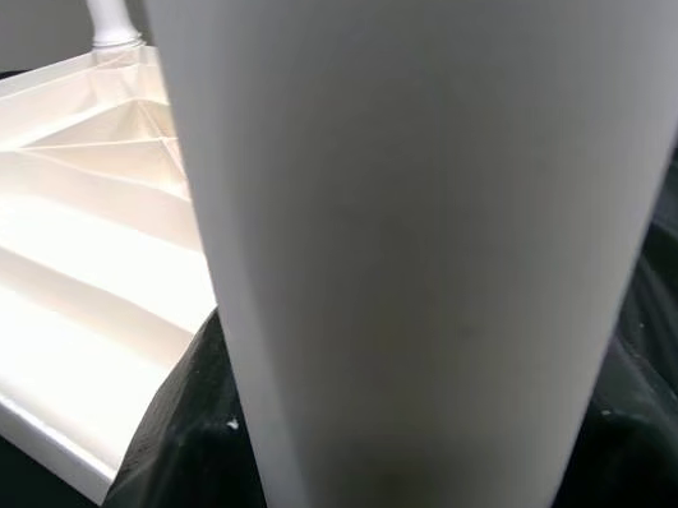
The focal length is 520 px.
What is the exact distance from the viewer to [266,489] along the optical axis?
62 mm

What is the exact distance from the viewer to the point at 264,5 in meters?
0.04

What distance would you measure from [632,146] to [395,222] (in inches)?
0.97

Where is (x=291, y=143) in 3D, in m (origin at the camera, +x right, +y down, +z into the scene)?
(-0.004, -0.010, 0.048)

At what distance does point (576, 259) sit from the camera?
0.05m

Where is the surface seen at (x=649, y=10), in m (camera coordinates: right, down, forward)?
(0.027, -0.021, 0.043)

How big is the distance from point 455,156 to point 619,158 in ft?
0.06

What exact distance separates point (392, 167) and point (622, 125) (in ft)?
0.07

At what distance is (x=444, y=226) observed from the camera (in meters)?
0.05

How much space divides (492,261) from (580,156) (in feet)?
0.04

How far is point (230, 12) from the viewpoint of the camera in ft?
0.14

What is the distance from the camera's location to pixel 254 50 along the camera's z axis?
0.04m

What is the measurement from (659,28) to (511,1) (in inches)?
0.60

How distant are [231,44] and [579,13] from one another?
30 millimetres

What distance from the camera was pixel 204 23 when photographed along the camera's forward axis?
0.151 feet

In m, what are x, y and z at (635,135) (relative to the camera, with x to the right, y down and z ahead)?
(0.029, -0.012, 0.049)

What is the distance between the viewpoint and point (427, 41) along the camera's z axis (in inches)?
1.65

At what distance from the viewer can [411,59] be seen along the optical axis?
43mm
